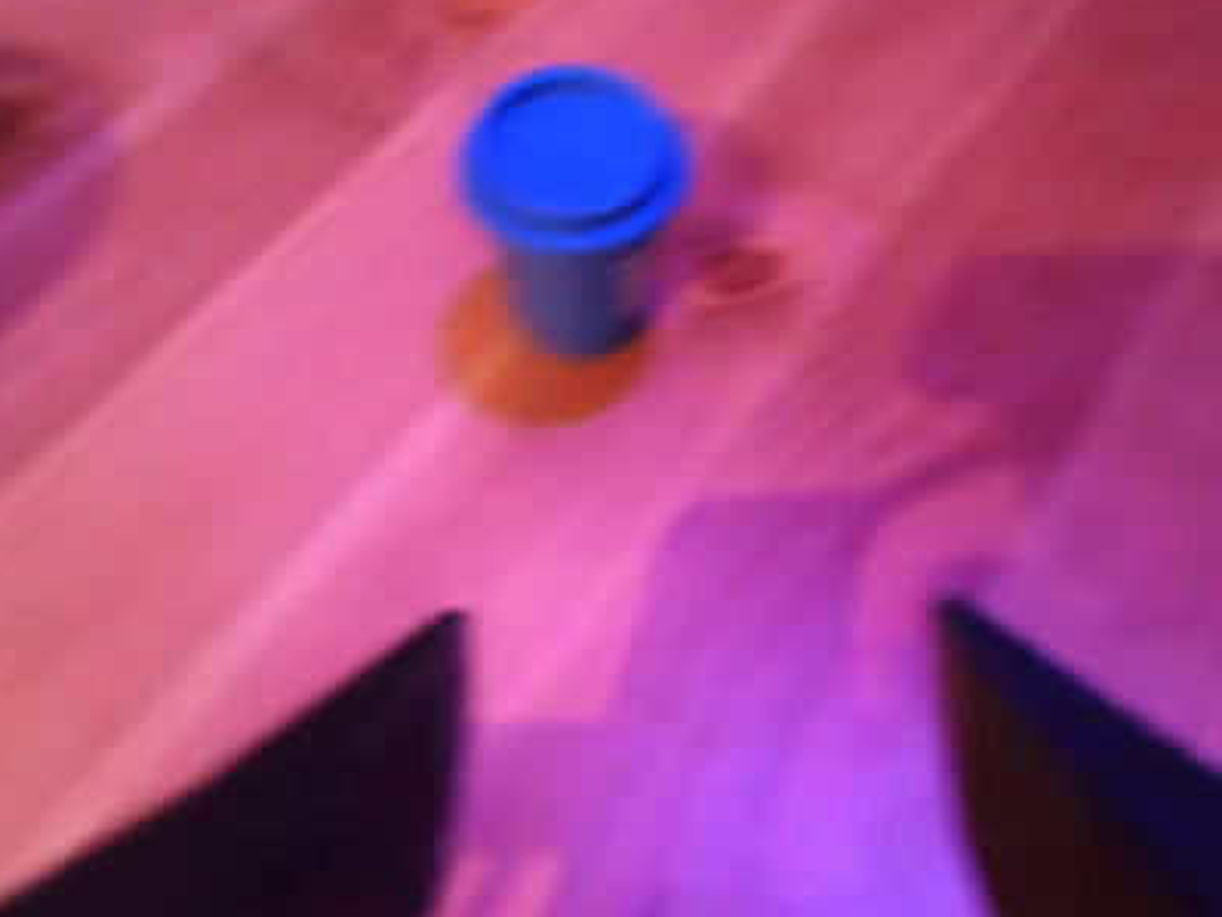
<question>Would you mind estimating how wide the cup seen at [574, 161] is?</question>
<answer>About 3.1 centimetres across.</answer>
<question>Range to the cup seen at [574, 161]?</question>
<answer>Looks like 21.1 centimetres.</answer>
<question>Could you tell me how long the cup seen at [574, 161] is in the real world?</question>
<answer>Maybe 4.7 centimetres.</answer>
